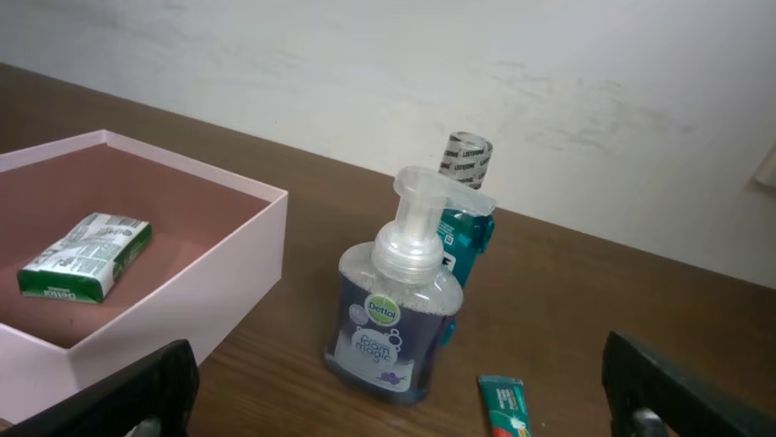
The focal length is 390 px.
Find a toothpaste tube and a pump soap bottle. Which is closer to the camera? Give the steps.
Toothpaste tube: at (502, 392), depth ~ 29.4 cm
Pump soap bottle: at (400, 295), depth ~ 23.6 cm
Comparison: 23.6 < 29.4
Closer to the camera: pump soap bottle
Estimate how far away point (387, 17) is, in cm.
55.0
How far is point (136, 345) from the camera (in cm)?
20.7
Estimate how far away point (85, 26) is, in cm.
66.5
